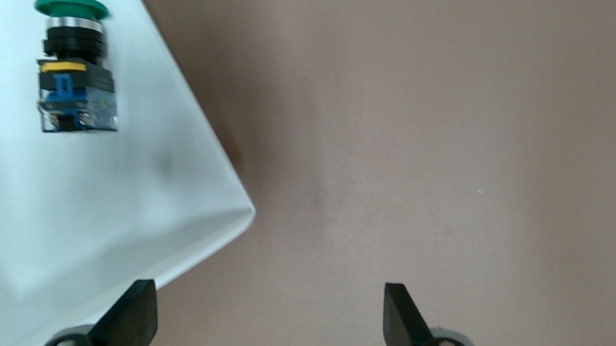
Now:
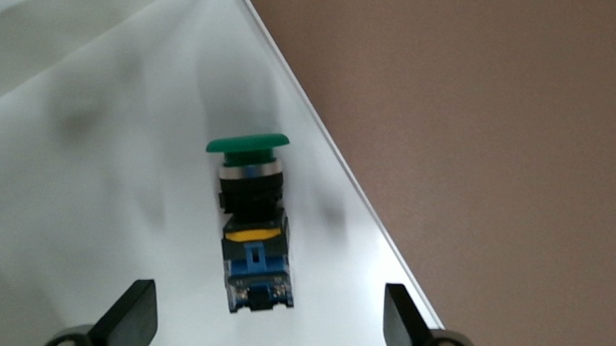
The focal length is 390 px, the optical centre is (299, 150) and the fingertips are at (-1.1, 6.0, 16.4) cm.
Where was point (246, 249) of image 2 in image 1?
[57, 79]
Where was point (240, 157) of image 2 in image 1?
[61, 10]
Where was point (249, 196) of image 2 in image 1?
[65, 40]
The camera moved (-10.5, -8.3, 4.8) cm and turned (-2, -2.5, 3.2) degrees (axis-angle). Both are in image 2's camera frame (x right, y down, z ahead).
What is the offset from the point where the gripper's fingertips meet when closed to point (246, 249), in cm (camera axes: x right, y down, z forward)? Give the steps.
Same point in image 1: (57, 79)
Lens distortion: small
With the camera's turn undone = (57, 79) rotated by (2, 2.5, -3.2) degrees = (75, 80)
Parallax in x = 75 - 246 = -171 px
Pixels from centre = 75 - 299 = -224 px
Depth = (focal length × move right - pixels from centre × move ahead) / parallax = (390 × (-10.5) - (-224) × 4.8) / (-171) = (-4095 - (-1075.2)) / (-171) = -3019.8 / (-171) = 17.7 cm
Right of the camera = (x - centre x) × depth / focal length = (246 - 299) × 17.7 / 390 = -2.4 cm
Down from the camera = (y - centre y) × depth / focal length = (249 - 150) × 17.7 / 390 = 4.5 cm
Offset = (right, down, depth) - fingertips = (-2.4, 4.5, 17.7) - (-1.1, 6.0, 16.4) = (-1.3, -1.5, 1.3) cm
Between the fingers? maybe
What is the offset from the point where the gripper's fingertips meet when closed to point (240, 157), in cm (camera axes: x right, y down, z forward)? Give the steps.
Same point in image 1: (61, 10)
Lens distortion: small
With the camera's turn undone = (61, 10) rotated by (2, 2.5, -3.2) degrees = (73, 11)
Parallax in x = 73 - 240 = -167 px
Pixels from centre = 73 - 299 = -226 px
Depth = (focal length × move right - pixels from centre × move ahead) / parallax = (390 × (-10.5) - (-226) × 4.8) / (-167) = (-4095 - (-1084.8)) / (-167) = -3010.2 / (-167) = 18.0 cm
Right of the camera = (x - centre x) × depth / focal length = (240 - 299) × 18.0 / 390 = -2.7 cm
Down from the camera = (y - centre y) × depth / focal length = (157 - 150) × 18.0 / 390 = 0.3 cm
Offset = (right, down, depth) - fingertips = (-2.7, 0.3, 18.0) - (-1.1, 6.0, 16.4) = (-1.6, -5.7, 1.6) cm
Between the fingers? no
